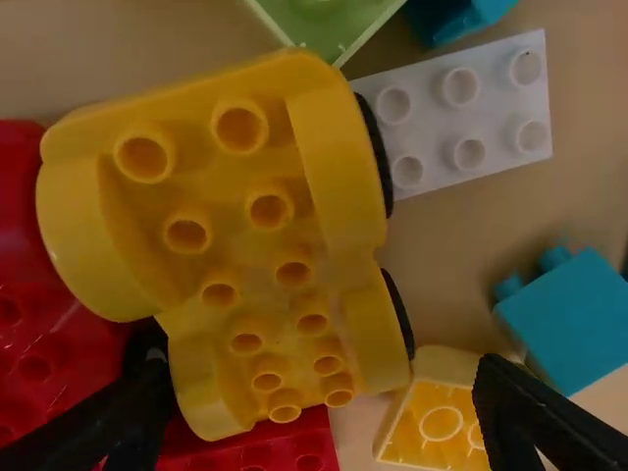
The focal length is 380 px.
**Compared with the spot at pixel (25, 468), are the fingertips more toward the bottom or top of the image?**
The fingertips are closer to the top edge than the spot at pixel (25, 468).

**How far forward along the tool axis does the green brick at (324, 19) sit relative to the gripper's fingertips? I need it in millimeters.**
Roughly 19 millimeters.

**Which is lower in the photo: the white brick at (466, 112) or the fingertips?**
The fingertips are lower in the photo.

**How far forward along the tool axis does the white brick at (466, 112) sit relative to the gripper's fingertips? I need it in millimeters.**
Roughly 31 millimeters.

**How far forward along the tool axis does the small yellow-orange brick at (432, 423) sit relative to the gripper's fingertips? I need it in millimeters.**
Roughly 8 millimeters.

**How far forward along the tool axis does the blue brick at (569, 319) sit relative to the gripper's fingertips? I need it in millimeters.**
Roughly 16 millimeters.

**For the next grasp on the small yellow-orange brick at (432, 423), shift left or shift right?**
Right, I think.

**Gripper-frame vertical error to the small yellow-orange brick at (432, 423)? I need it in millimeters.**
You'd move 27 millimeters down.

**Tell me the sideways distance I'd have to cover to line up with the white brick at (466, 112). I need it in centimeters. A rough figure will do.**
4 centimeters right.

